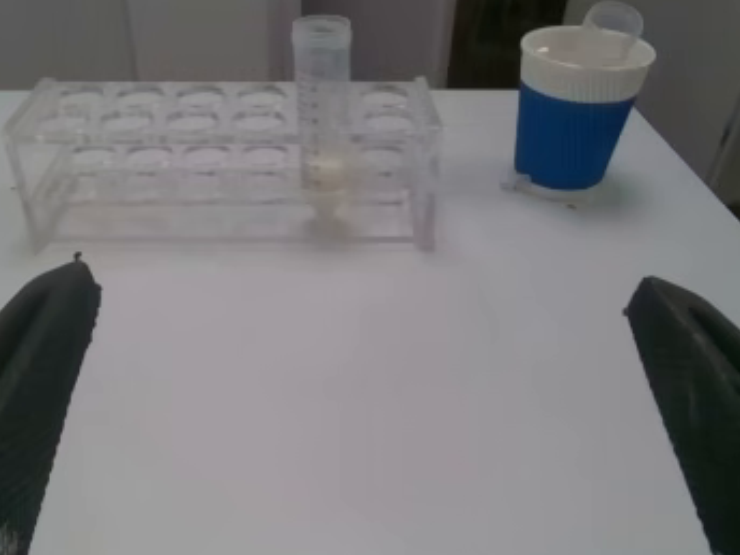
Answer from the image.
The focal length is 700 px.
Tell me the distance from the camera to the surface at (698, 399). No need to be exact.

11 centimetres

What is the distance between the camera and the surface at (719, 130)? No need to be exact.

163 centimetres

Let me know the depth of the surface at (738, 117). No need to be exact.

159 centimetres

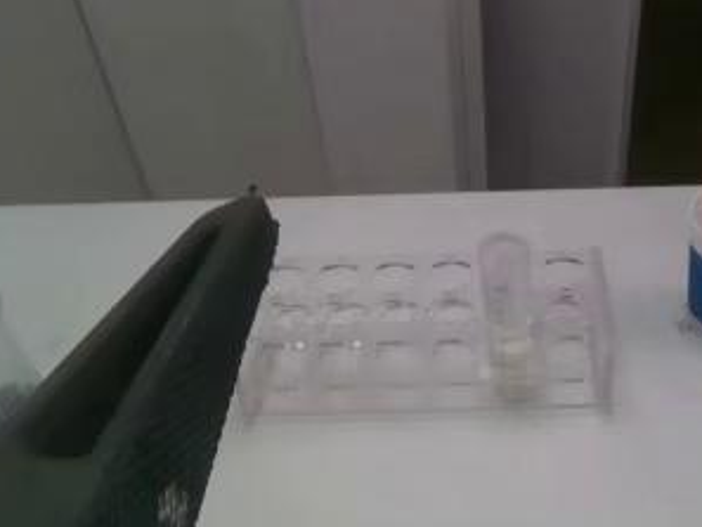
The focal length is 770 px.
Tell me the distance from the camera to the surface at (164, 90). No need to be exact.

157 centimetres

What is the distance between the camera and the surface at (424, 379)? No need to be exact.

50 centimetres

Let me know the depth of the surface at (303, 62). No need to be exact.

145 centimetres

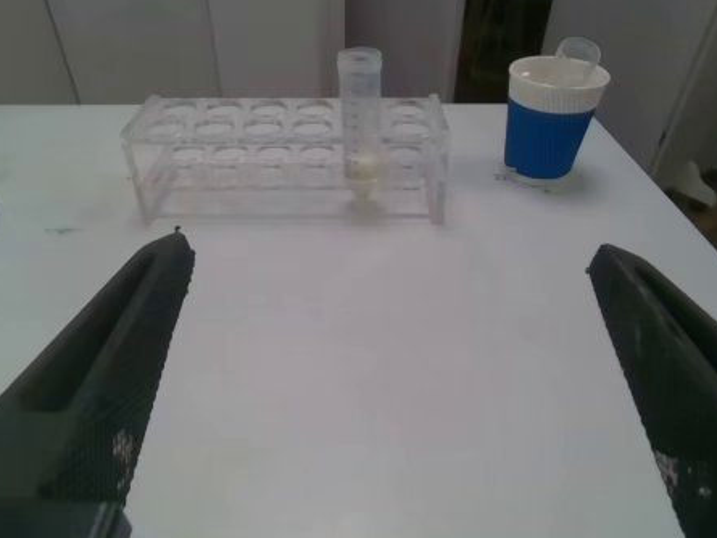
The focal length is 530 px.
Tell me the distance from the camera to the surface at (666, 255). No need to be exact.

38 centimetres

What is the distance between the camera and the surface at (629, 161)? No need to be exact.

50 centimetres

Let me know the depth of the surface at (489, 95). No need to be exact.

254 centimetres

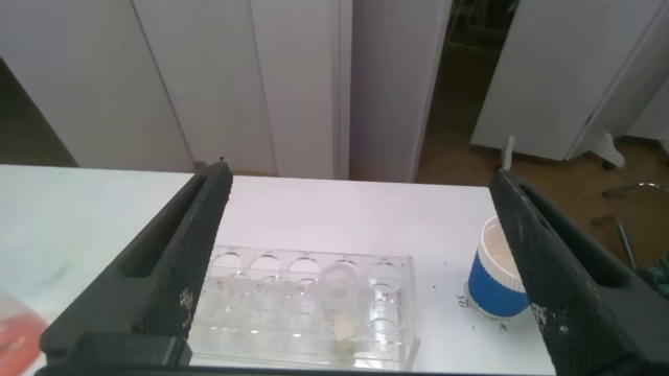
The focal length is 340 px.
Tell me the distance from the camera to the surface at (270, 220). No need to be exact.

44 centimetres

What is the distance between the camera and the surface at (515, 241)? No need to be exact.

11 centimetres

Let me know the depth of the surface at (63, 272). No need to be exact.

39 centimetres

